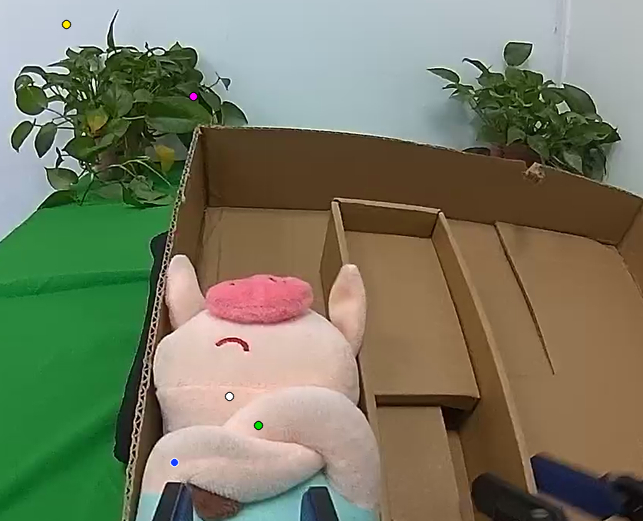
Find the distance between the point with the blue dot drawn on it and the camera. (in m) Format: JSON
{"answer_m": 0.145}
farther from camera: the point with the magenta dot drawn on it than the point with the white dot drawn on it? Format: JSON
{"answer": true}
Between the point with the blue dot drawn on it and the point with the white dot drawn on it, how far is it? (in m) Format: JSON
{"answer_m": 0.032}
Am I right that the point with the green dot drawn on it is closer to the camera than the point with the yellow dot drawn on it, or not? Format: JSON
{"answer": true}
